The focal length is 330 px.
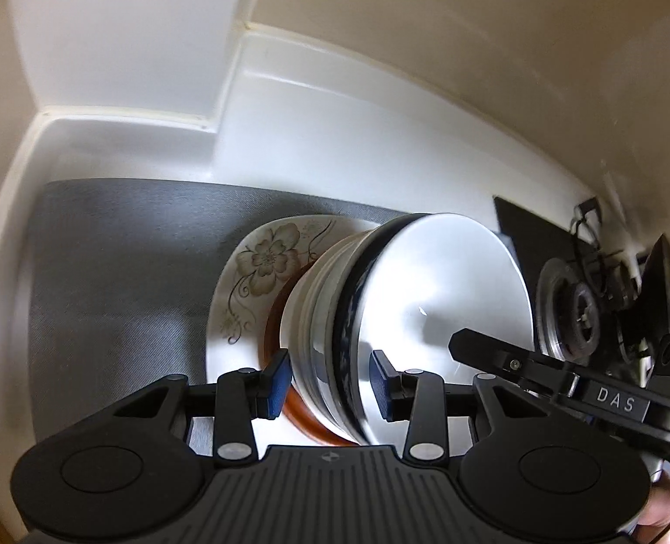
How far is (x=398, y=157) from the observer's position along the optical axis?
345 mm

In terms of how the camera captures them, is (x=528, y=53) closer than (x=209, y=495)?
No

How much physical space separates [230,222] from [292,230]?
49mm

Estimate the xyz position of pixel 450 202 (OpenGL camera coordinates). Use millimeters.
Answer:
(134, 82, -362)

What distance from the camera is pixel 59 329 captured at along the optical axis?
0.16 meters

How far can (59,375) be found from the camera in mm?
157

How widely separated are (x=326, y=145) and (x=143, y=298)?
217mm

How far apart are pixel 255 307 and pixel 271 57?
0.828 ft

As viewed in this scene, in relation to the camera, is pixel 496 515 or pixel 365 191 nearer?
pixel 496 515

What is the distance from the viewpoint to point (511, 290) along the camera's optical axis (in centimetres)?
16.1

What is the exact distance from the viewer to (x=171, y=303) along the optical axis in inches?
8.13

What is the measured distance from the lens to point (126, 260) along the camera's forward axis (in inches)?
7.79

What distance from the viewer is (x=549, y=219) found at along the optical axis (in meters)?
0.47

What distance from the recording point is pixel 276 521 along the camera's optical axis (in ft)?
0.13

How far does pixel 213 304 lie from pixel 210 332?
0.02 metres

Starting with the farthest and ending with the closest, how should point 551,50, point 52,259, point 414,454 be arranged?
point 551,50 > point 52,259 > point 414,454

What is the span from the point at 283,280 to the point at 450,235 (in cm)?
12.3

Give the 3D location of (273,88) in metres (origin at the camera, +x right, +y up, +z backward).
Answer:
(-0.063, 0.191, -0.301)

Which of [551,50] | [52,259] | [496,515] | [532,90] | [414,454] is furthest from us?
[532,90]

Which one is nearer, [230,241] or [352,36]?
[230,241]

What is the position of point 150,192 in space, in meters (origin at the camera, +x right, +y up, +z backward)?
(-0.138, 0.061, -0.215)

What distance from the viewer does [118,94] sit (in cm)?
16.6
